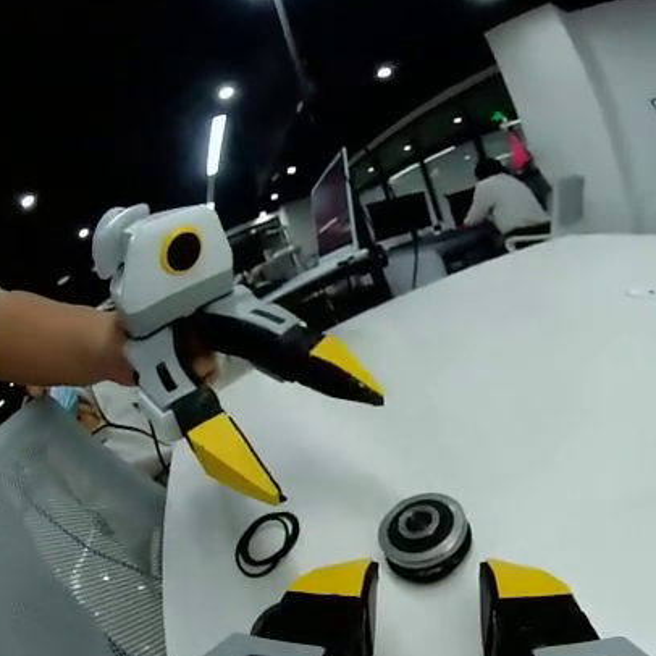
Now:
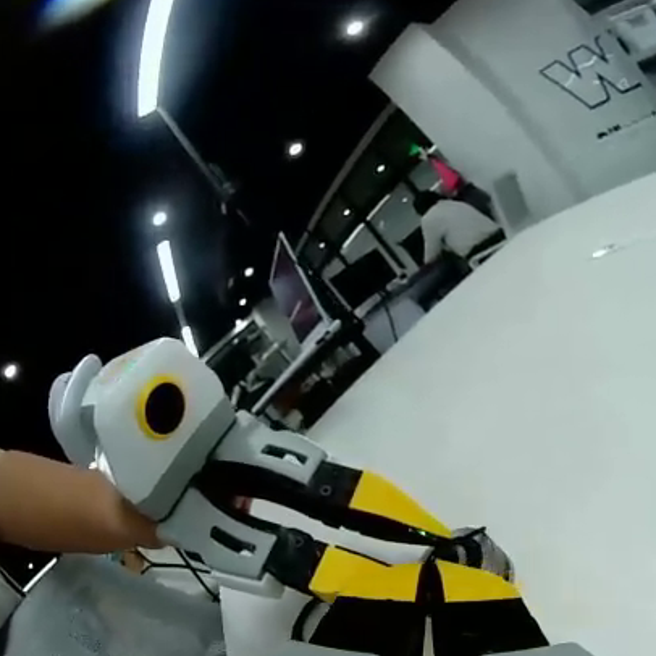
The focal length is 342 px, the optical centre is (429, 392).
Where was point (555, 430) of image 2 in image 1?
[545, 438]
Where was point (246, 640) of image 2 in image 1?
[181, 533]
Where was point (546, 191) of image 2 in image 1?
[608, 209]
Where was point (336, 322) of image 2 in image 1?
[364, 251]
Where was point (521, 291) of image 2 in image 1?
[551, 292]
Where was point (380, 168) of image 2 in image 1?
[456, 120]
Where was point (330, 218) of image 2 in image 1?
[389, 148]
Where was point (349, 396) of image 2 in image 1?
[351, 325]
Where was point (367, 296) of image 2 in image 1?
[396, 234]
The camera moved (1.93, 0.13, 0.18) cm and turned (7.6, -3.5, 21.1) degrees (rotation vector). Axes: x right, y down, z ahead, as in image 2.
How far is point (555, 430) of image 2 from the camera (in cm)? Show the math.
Match in image 1: (545, 438)
Lens distortion: too large to triangulate
Depth: about 18.8 cm
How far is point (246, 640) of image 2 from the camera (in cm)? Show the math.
Match in image 1: (181, 533)
Lens distortion: too large to triangulate
Depth: about 18.8 cm
